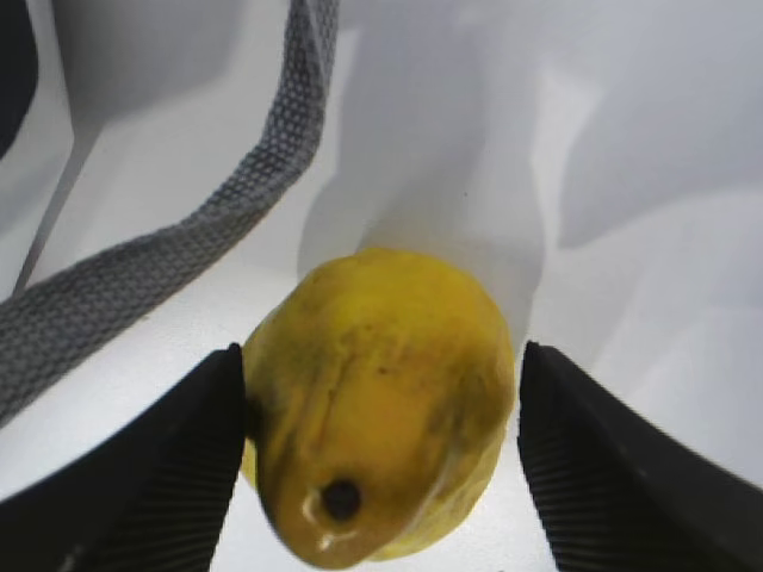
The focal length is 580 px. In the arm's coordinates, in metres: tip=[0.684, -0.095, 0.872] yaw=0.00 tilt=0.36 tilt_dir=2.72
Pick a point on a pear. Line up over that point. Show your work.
Pear: at (382, 406)
Spot straight below the gripper: (378, 386)
Offset right in the picture: about 0.005 m
Offset up in the picture: about 0.005 m (as if seen from straight overhead; perspective puts the point's pixel below the landing spot)
Picture right, in the arm's axes = (cos(yaw), sin(yaw)) = (cos(0.00), sin(0.00)) = (1.000, 0.000)
Picture up, in the arm's axes = (-sin(yaw), cos(yaw)) = (0.000, 1.000)
Move = offset right * picture right + offset up * picture up = 0.005 * (1.000, 0.000) + 0.005 * (0.000, 1.000) = (0.005, 0.005) m
Goal = tip + move = (0.684, -0.095) + (0.005, 0.005) = (0.689, -0.090) m
Length of the move = sqrt(0.005^2 + 0.005^2) = 0.007 m
Lined up to begin with (within 0.02 m)? 0.007 < 0.02, so yes
